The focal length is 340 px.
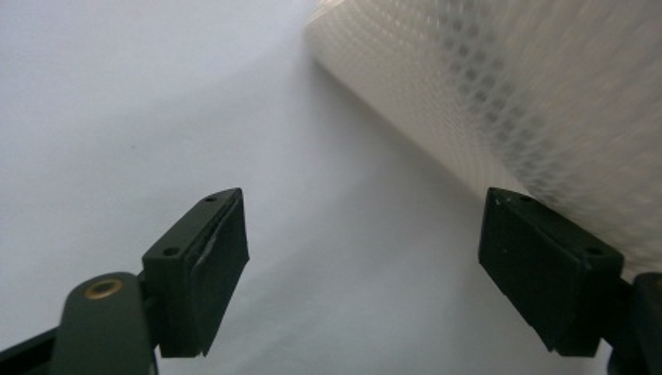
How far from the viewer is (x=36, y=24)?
0.599 ft

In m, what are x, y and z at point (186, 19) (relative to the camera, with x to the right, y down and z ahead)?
(-0.087, -0.102, 0.204)

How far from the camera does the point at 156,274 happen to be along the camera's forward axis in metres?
0.065

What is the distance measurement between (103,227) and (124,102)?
2.64 inches

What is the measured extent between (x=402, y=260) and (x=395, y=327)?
0.099 feet

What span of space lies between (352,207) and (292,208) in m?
0.029

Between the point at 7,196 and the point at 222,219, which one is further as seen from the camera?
the point at 7,196

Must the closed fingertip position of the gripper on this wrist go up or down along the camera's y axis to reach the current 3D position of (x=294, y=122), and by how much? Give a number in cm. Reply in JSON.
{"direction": "up", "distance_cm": 4.3}

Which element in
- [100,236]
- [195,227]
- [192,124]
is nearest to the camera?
[195,227]

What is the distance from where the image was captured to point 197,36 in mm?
199

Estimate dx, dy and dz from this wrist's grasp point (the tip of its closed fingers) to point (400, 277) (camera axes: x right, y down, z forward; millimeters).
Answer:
(22, 34, 42)

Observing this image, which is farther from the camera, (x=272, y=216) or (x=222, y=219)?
(x=272, y=216)

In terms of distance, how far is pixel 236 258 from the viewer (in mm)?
93

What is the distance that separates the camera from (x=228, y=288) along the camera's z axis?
86 mm

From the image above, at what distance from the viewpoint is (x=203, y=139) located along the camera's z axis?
0.169 metres

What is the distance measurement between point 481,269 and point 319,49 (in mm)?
150

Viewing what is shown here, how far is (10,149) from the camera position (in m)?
0.149

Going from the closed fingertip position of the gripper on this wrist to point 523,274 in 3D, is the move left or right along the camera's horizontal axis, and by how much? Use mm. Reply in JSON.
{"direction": "right", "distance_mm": 36}

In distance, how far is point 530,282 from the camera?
0.077 m

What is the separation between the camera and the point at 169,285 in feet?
0.215

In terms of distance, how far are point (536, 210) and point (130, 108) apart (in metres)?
0.180

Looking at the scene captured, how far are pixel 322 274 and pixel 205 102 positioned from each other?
10.9 centimetres

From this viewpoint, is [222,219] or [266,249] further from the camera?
[266,249]

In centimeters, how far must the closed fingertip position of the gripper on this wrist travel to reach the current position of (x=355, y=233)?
5.0

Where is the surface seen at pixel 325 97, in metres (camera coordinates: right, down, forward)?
(-0.003, -0.052, 0.196)

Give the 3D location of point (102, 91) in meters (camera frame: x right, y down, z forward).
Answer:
(-0.116, -0.049, 0.171)

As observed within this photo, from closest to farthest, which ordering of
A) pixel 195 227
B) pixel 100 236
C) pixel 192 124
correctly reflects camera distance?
pixel 195 227
pixel 100 236
pixel 192 124
